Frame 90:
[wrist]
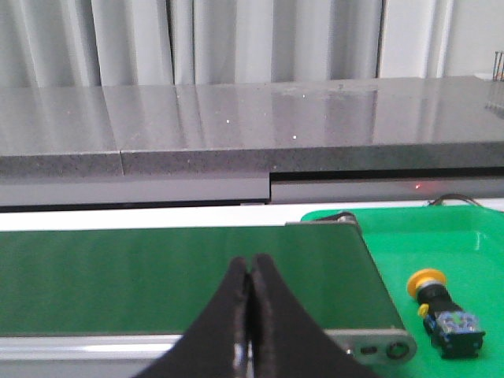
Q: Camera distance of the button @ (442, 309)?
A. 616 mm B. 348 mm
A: B
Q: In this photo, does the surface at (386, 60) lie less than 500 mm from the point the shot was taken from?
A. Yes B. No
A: B
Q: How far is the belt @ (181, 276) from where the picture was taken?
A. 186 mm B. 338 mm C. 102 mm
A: B
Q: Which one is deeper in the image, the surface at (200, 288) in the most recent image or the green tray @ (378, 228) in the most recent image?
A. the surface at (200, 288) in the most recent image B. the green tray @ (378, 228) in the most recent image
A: B
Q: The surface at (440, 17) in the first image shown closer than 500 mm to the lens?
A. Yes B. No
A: B
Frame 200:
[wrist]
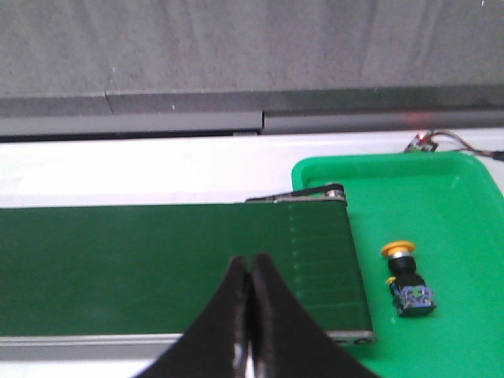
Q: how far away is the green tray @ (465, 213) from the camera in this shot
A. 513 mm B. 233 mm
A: A
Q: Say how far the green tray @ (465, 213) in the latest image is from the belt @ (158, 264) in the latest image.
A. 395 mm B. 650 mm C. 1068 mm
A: A
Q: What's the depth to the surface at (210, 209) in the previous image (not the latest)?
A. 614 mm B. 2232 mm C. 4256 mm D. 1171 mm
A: A
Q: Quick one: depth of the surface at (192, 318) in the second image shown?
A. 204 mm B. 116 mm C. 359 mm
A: C
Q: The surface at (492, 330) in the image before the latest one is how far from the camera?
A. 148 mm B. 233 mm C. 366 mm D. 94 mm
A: C
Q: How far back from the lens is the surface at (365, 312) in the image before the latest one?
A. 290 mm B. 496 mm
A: A
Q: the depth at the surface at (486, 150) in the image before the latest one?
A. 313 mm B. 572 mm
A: B
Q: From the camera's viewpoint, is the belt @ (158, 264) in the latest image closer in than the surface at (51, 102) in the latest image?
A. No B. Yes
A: B
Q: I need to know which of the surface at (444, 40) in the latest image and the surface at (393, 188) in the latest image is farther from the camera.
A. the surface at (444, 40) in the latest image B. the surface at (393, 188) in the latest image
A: A
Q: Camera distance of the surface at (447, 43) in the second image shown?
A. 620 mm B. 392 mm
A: A
